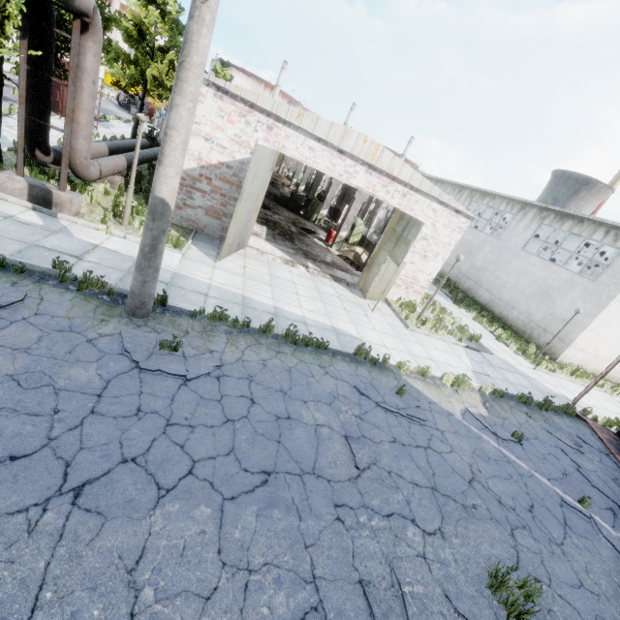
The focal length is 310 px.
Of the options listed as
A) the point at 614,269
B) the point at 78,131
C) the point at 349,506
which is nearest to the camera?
the point at 349,506

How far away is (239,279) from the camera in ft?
33.6

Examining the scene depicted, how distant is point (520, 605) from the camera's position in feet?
13.6

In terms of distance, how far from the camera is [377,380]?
8398 mm

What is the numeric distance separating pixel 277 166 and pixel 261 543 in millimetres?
59147

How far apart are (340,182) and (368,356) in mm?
18230

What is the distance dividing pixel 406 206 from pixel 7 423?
1370cm

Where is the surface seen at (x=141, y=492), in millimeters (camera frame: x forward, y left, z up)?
(3814, 2068, -2247)

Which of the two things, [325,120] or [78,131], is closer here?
[78,131]

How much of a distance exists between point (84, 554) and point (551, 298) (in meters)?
24.1

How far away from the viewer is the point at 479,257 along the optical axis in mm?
25672

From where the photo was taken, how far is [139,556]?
10.8ft

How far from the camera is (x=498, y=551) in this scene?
17.0 feet

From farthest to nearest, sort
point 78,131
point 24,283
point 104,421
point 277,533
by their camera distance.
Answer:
point 78,131
point 24,283
point 104,421
point 277,533

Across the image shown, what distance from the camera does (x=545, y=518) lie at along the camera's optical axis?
6.46 metres

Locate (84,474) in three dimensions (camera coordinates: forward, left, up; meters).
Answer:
(3.73, 2.71, -1.98)

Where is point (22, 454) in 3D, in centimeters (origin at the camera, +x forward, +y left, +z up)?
(364, 337, -170)

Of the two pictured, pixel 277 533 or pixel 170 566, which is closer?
pixel 170 566

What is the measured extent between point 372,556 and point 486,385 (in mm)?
8200

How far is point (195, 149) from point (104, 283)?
6.70 metres

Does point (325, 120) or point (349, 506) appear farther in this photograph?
point (325, 120)

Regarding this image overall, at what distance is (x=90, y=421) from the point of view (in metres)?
4.29

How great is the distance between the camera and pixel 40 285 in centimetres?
615
